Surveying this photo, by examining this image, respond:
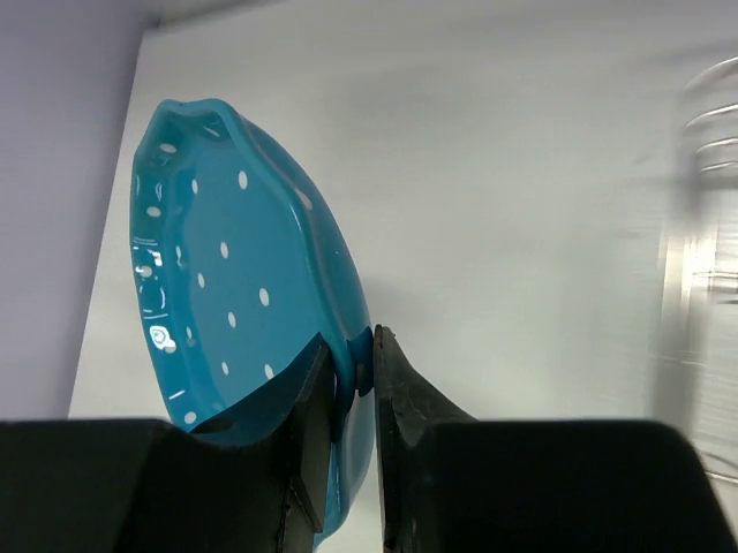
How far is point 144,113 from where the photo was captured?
2.040ft

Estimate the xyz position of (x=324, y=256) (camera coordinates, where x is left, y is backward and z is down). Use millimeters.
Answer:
(13, -127, -7)

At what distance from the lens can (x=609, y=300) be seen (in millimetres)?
293

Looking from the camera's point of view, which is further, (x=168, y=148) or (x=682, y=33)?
(x=682, y=33)

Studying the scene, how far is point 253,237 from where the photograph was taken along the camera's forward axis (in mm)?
179

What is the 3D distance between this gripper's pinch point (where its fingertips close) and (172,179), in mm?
131

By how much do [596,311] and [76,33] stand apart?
0.69 meters

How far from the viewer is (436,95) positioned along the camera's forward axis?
0.38 meters

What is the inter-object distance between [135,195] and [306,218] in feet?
0.47

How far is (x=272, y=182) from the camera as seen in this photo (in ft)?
0.42

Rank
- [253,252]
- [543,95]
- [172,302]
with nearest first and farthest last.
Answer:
[253,252]
[172,302]
[543,95]

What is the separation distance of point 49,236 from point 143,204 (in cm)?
47.5

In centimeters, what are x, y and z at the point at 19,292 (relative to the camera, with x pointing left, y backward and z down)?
(44.6, -57.1, 1.6)

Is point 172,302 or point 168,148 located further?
point 172,302

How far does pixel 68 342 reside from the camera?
62.8 centimetres

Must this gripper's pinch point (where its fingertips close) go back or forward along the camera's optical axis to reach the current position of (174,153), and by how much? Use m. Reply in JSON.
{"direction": "forward", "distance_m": 0.056}

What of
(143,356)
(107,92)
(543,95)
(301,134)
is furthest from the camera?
(107,92)

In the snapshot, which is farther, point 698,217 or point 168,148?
point 698,217

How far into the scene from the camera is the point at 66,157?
1.952 feet

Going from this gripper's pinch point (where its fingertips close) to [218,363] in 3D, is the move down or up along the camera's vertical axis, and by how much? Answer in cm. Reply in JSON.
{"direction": "down", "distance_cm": 2.4}

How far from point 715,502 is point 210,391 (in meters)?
0.25

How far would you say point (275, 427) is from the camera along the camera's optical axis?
0.228ft

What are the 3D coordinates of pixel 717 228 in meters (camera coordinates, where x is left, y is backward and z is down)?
(-0.206, -0.268, -0.030)

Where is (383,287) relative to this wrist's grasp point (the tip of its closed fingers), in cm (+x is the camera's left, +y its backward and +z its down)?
(-1.5, -23.4, -1.3)

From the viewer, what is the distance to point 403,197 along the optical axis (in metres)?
0.39

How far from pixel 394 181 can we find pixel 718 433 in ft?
0.93

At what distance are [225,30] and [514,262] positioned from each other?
18.28 inches
